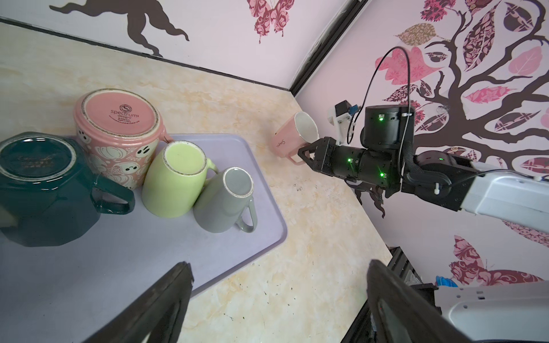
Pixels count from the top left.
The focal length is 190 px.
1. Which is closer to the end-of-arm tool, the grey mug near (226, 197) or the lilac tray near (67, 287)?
the grey mug
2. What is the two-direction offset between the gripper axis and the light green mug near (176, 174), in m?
0.129 m left, 0.034 m down
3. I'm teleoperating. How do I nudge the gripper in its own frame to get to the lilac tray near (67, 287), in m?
0.232 m left, 0.123 m down, 0.070 m forward
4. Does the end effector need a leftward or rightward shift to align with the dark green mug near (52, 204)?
left
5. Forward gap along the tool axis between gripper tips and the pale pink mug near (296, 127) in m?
0.386 m
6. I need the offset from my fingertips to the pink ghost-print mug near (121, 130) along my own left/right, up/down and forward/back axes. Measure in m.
0.178 m left, 0.021 m up, 0.150 m forward
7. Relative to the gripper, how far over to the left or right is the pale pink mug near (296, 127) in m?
0.047 m right
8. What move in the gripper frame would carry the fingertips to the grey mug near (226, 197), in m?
0.074 m left, 0.079 m down, 0.169 m forward
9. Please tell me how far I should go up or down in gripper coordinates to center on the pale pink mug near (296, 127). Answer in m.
0.047 m down
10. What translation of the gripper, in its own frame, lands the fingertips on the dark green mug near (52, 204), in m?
0.207 m left, 0.023 m down, 0.080 m forward
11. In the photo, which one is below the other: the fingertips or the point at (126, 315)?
the point at (126, 315)
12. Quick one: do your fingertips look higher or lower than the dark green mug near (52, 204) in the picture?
lower
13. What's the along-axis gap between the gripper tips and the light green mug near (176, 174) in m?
0.152 m
